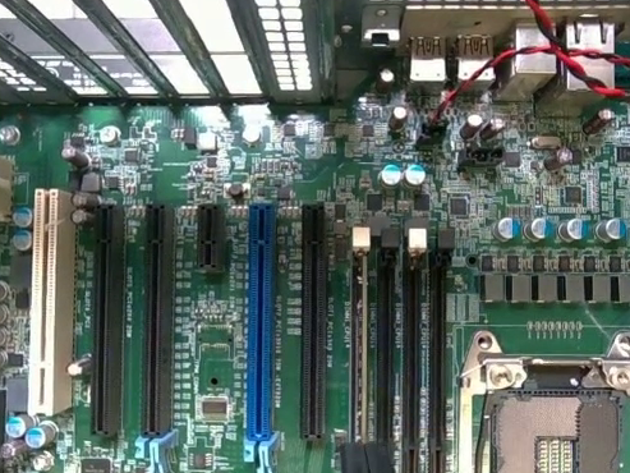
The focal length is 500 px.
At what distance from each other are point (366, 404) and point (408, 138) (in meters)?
0.108

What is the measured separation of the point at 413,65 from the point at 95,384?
172mm

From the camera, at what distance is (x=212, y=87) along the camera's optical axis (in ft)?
0.645

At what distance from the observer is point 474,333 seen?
196 millimetres

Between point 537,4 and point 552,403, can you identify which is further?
point 552,403

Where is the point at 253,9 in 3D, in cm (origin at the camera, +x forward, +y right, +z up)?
(14.0, -1.7, 6.1)

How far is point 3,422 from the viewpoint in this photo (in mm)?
197

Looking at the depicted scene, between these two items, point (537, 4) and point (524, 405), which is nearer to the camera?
point (537, 4)

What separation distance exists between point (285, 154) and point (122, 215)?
70 millimetres

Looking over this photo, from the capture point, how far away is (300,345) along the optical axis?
0.648 ft

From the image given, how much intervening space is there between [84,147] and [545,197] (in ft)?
0.617

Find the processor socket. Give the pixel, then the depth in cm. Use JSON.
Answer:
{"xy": [551, 450], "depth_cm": 18.8}

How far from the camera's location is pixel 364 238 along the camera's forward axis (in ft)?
0.600

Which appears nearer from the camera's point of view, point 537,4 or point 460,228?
point 537,4

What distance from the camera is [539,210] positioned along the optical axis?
0.200 meters

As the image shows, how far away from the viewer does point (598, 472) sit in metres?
0.187

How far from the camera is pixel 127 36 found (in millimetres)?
159

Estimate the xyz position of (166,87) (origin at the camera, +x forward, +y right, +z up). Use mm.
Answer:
(198, -57, 57)
